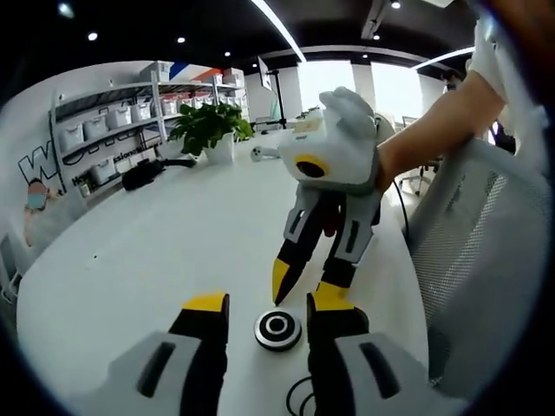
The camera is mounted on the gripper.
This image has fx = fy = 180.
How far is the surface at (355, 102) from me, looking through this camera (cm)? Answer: That's 10.3 centimeters.
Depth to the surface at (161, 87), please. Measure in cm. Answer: Maybe 192.1 centimeters.
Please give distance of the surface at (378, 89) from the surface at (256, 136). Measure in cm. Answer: Around 491.2 centimeters, point to point.
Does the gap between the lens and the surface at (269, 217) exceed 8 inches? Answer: Yes
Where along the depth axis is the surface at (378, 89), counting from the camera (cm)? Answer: It's roughly 382.2 centimeters from the lens.
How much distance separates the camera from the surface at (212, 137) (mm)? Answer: 669 millimeters or so.
